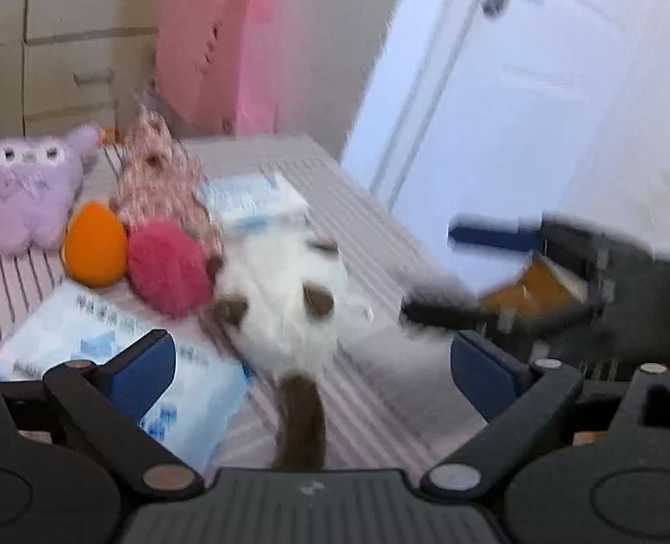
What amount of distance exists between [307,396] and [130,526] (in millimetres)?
201

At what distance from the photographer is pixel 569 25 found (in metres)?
0.792

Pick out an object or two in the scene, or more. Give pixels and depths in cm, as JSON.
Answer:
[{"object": "red pompom", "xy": [168, 267], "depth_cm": 24.8}, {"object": "purple owl plush", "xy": [26, 182], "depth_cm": 26.2}, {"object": "wet-wipe pack", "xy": [204, 396], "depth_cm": 22.5}, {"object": "orange ball", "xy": [95, 244], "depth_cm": 24.4}, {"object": "floral cloth toy", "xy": [162, 175], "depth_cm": 30.6}, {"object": "white door", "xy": [530, 48], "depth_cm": 76.6}]

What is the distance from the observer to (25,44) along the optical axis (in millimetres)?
779

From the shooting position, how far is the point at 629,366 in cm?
17.0

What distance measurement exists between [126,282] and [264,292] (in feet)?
0.336

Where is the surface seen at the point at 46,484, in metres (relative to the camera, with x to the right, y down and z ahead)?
(-0.038, 0.030, 0.053)

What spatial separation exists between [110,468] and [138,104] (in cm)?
108.6

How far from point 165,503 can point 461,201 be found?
99.5cm

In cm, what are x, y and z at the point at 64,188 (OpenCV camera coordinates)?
(-17.8, -5.2, 28.3)

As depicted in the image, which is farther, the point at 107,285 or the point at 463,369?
the point at 107,285

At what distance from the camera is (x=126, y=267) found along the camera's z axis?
10.34 inches

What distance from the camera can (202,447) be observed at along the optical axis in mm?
210

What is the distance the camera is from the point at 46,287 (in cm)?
25.4

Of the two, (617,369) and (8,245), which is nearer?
(617,369)

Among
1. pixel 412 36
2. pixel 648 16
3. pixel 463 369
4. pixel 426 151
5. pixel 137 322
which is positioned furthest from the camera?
pixel 648 16

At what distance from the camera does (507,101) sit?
33.00 inches

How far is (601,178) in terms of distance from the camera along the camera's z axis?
4.263 feet
